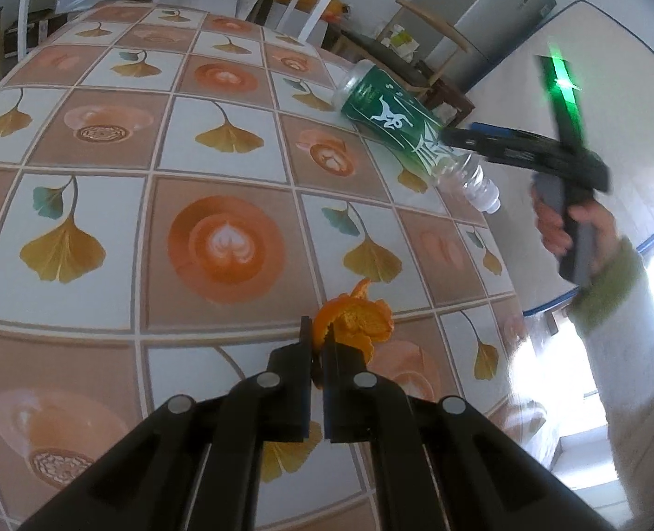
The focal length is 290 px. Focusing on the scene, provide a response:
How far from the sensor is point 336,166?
231 mm

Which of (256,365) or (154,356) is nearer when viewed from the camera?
(154,356)

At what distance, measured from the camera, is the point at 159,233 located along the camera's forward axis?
0.129 metres

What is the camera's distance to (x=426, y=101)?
1.240m

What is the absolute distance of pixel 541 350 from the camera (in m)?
1.308

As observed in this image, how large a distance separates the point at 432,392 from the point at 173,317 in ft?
0.530

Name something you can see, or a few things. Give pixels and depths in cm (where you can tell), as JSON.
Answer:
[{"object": "orange peel", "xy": [354, 324], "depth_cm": 11.7}, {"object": "tiled tabletop", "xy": [140, 219], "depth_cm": 12.6}, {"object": "white board", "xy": [603, 113]}, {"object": "green-labelled plastic bottle", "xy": [404, 136], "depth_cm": 26.5}]

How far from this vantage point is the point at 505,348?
23.7 centimetres

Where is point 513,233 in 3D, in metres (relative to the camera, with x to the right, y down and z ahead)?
(1.042, -0.170, 1.335)

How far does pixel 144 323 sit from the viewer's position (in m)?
0.106

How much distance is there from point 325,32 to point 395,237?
1.714m

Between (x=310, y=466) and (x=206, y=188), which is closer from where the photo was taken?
(x=310, y=466)

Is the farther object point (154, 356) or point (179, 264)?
point (179, 264)

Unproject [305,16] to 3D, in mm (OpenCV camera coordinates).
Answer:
(-110, -1455, 1195)

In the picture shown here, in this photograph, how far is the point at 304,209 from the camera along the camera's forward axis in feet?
0.619

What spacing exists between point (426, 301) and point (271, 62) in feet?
1.060

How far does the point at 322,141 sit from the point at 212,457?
24.8 centimetres

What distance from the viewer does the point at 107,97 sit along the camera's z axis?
14.3 cm
